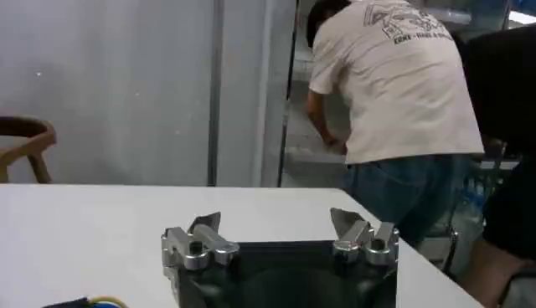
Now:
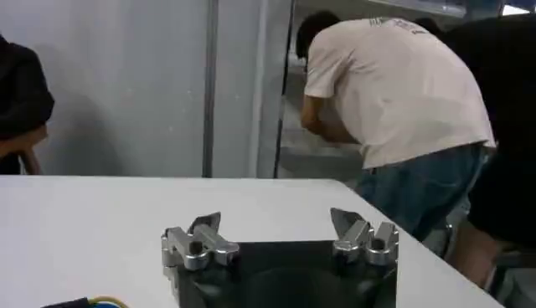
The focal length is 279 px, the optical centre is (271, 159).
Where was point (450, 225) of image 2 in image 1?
[455, 232]
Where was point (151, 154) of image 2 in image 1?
[156, 160]
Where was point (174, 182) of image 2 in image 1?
[178, 190]
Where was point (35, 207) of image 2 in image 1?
[42, 215]
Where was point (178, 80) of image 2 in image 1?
[184, 87]
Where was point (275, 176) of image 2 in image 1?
[278, 185]
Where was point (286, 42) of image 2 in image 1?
[290, 49]
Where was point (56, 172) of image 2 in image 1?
[64, 178]
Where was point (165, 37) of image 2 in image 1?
[171, 44]
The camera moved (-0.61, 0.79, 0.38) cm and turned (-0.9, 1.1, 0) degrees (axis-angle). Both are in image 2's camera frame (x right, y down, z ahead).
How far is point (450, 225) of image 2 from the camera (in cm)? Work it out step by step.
Match in image 1: (455, 232)
Lens distortion: small
Corrected for the turn = (455, 232) rotated by (0.9, -1.1, 0) degrees = (447, 226)
Disparity in x = 447 − 450 = -3 px, too small to triangulate
Depth ≈ 134.1 cm
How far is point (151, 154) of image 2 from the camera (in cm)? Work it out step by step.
Match in image 1: (156, 160)
Lens distortion: small
Corrected for the turn = (156, 160) rotated by (0.9, -1.1, 0) degrees = (150, 156)
Disparity in y = 156 − 154 = 2 px, too small to triangulate
Depth ≈ 177.6 cm
